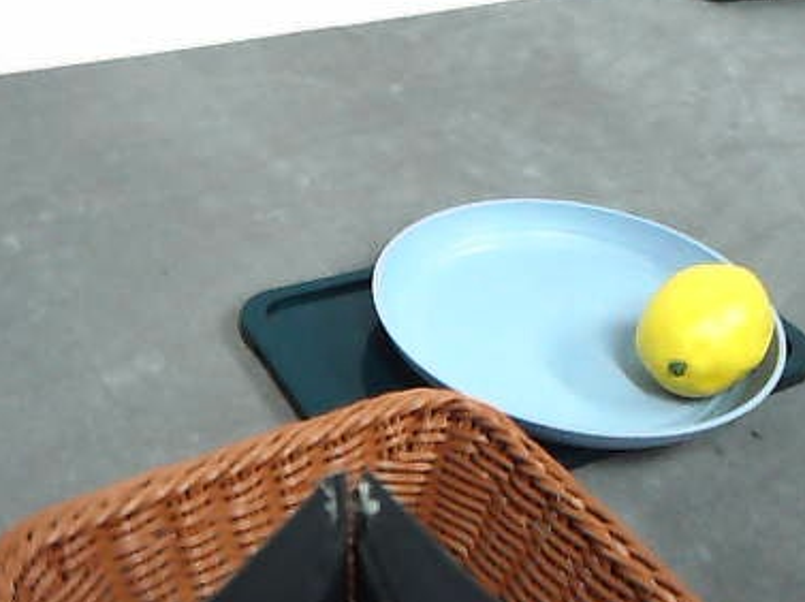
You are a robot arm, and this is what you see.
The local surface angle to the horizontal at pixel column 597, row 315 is 1 degree.
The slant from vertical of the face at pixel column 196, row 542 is 23 degrees.
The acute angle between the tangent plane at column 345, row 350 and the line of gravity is 89 degrees.
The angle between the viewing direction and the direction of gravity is 54 degrees.
